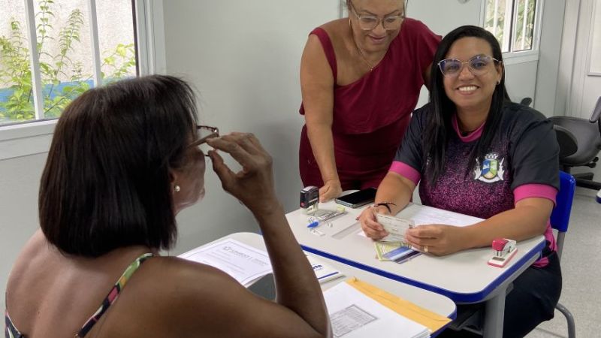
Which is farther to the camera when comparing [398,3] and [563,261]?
[563,261]

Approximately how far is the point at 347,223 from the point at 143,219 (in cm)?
101

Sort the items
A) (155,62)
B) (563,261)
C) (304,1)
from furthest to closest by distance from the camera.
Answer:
(563,261) > (304,1) > (155,62)

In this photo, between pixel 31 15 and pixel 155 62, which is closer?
pixel 31 15

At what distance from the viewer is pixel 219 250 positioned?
1.52m

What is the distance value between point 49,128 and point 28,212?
0.91 ft

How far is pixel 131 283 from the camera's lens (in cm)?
76

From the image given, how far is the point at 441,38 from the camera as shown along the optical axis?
6.97 ft

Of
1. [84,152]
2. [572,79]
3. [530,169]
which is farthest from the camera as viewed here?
[572,79]

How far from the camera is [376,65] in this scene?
6.88 ft

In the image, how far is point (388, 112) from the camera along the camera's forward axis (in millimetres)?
2154

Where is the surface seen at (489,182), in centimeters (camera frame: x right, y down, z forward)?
(60, 4, 175)

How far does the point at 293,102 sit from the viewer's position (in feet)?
8.72

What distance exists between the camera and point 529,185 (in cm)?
164

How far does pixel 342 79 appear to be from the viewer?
210 cm

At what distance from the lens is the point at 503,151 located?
1.75 metres

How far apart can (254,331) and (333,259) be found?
0.70 metres

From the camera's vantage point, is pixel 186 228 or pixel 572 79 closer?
pixel 186 228

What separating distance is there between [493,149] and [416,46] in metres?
0.56

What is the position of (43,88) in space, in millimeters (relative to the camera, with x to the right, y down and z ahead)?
(-834, -262, 1798)

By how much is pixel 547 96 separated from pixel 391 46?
11.2 feet

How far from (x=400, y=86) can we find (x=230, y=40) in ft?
2.36

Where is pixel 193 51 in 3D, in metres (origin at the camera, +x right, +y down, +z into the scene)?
(-0.41, -0.45, 2.13)
